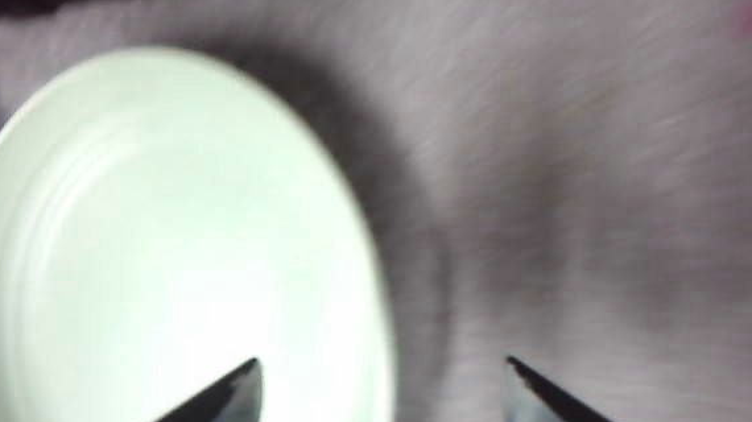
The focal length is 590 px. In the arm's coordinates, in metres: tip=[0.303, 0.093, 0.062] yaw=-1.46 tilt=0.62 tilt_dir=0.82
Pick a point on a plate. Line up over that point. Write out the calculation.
Plate: pixel (160, 232)
Going straight down, the gripper lands at: (460, 355)
Error right in the image ~ -0.126 m
Error up in the image ~ 0.043 m
Image right, in the arm's axes = (cos(yaw), sin(yaw)) = (cos(-1.46), sin(-1.46)) = (0.111, -0.994)
Image up, in the arm's axes = (-sin(yaw), cos(yaw)) = (0.994, 0.111)
Move = error right * image right + error up * image up = -0.126 * (0.111, -0.994) + 0.043 * (0.994, 0.111) = (0.029, 0.130) m
Target = tip + move = (0.303, 0.093) + (0.029, 0.130) = (0.332, 0.223) m
Distance to move = sqrt(0.029**2 + 0.130**2) = 0.133 m
Lined up before the move (within 0.02 m)? 0.133 >= 0.02, so no
